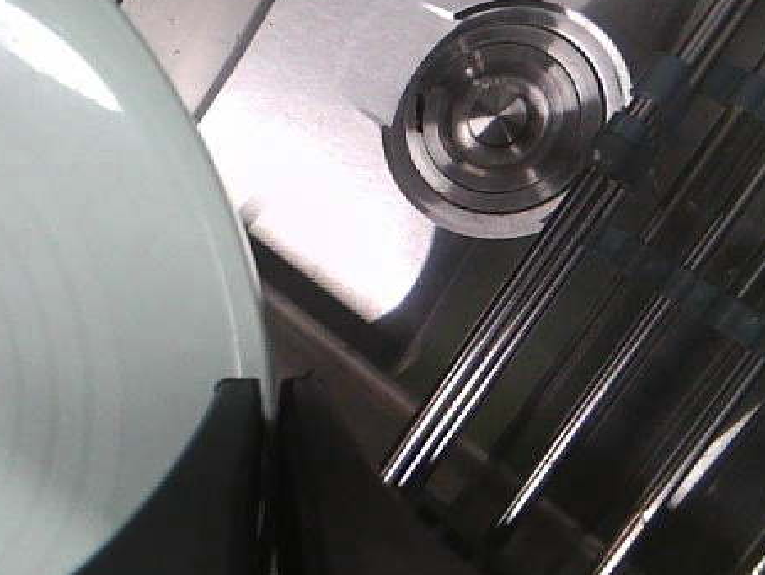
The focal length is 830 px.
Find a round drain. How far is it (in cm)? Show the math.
Location: (504, 107)
Endpoints: (433, 218), (570, 12)
Size in pixels = sqrt((570 - 433)**2 + (218 - 12)**2) = 247 px
True size ~ 13.2 cm
Distance from the camera = focal length * true size / size in pixels = 830 * 13.2 / 247 = 44.4 cm
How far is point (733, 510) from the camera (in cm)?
38.5
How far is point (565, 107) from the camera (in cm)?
45.0
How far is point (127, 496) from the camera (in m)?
0.137
